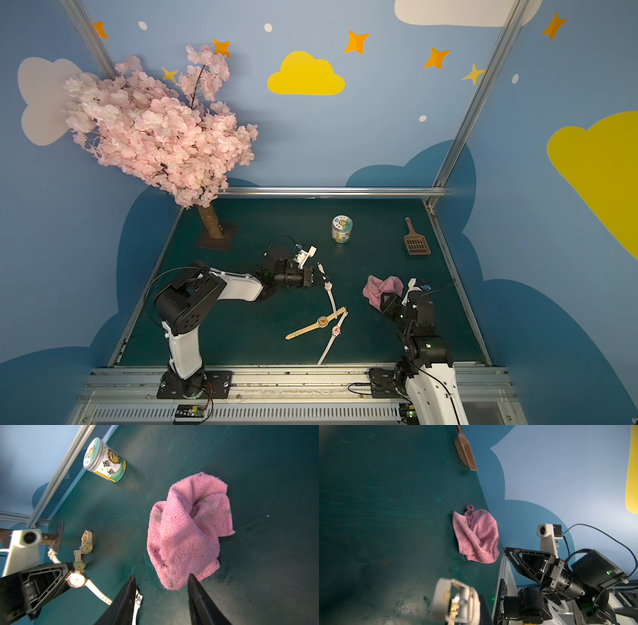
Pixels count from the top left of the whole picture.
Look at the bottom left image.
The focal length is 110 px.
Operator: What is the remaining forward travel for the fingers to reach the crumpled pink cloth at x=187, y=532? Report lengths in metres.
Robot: 0.036
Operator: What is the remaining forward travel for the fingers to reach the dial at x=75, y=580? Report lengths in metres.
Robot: 0.065
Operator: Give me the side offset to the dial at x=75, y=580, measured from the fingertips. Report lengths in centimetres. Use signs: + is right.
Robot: -14.6
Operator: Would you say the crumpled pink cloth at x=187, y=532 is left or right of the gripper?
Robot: right
